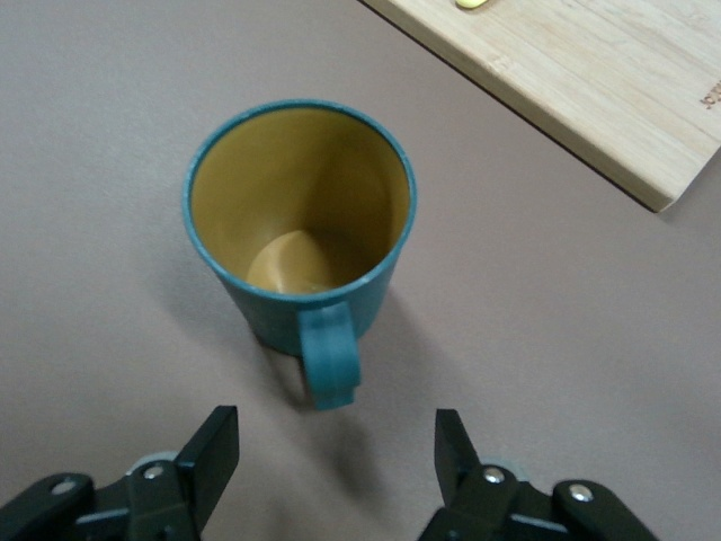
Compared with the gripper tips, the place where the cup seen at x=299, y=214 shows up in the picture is higher.
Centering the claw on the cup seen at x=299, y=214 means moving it 3 centimetres to the left and 9 centimetres up.
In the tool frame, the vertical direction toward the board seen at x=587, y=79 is up.
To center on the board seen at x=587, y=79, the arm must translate right.
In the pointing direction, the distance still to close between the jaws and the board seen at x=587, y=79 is 15 centimetres.
